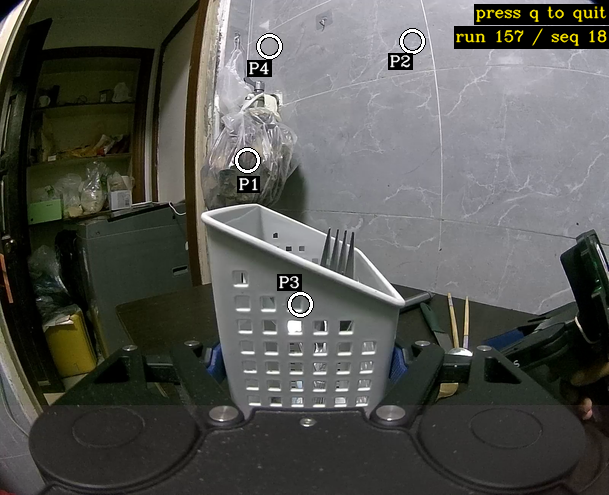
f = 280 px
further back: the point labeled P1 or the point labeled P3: point labeled P1
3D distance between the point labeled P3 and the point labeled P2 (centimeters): 61
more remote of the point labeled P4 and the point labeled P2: point labeled P4
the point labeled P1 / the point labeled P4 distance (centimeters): 48
